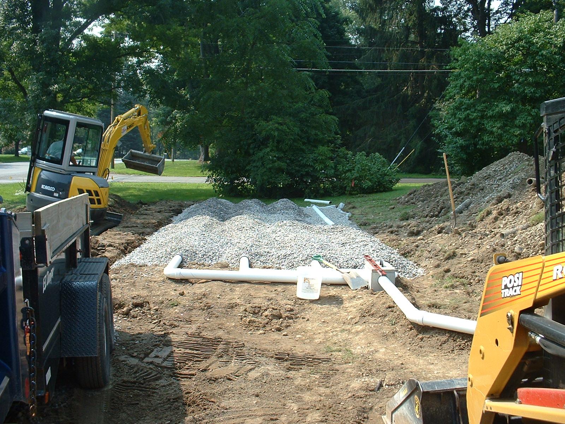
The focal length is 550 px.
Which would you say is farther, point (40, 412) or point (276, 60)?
point (276, 60)

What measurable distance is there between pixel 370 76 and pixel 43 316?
1605 inches

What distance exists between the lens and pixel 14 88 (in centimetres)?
1980

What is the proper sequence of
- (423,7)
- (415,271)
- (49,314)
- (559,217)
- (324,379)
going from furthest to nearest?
(423,7), (415,271), (324,379), (49,314), (559,217)

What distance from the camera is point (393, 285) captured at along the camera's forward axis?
732 centimetres

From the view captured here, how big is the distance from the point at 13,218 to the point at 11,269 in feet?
0.94

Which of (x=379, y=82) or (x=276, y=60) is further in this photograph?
(x=379, y=82)

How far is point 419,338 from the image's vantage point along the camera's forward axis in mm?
6059

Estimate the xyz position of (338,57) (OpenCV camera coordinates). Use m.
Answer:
(4.11, -11.44, 40.56)

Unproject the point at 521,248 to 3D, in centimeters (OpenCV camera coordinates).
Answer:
(382, 58, 877)

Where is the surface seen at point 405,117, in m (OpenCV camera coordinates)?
(8.72, -6.67, 38.78)

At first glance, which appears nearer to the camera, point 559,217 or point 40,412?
point 559,217

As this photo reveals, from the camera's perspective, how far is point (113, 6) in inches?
773

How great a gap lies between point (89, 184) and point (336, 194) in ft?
38.4

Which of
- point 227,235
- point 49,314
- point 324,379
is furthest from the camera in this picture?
point 227,235

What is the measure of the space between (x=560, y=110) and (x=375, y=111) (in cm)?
3714

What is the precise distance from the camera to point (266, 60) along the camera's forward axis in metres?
22.3

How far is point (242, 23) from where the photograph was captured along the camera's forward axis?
70.7 ft

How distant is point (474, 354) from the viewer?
3098mm

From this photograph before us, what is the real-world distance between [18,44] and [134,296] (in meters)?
13.8

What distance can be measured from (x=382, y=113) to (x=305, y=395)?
3608 cm

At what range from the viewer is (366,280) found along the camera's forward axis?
26.3ft

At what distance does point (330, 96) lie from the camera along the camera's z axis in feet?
129
